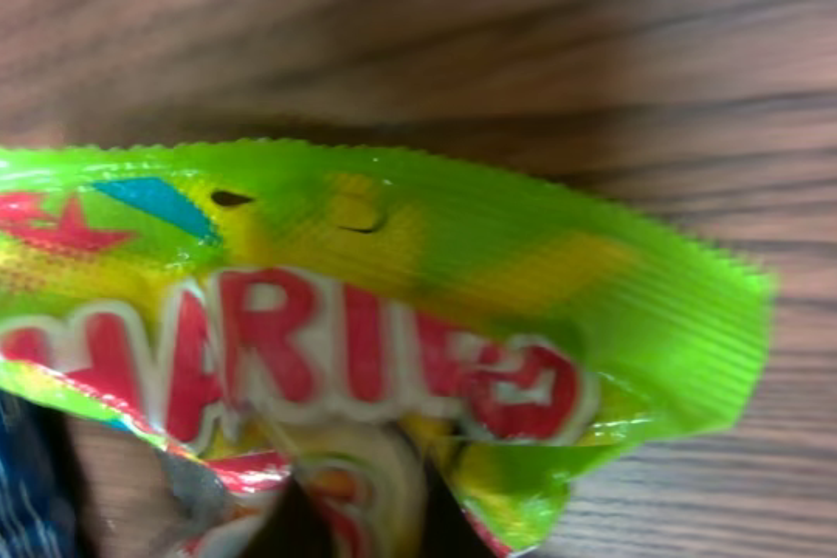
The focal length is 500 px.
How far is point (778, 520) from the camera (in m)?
0.101
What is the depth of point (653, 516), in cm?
10.8
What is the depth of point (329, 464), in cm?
6.9
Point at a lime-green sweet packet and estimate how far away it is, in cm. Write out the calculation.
Location: (366, 309)
Endpoints: (305, 479), (330, 148)
Apparent size = √((330 − 305)² + (479 − 148)²) = 332 px
Physical size ≈ 5.1 cm
Depth = focal length × physical size ÷ apparent size = 500 × 5.1 ÷ 332 = 7.7 cm
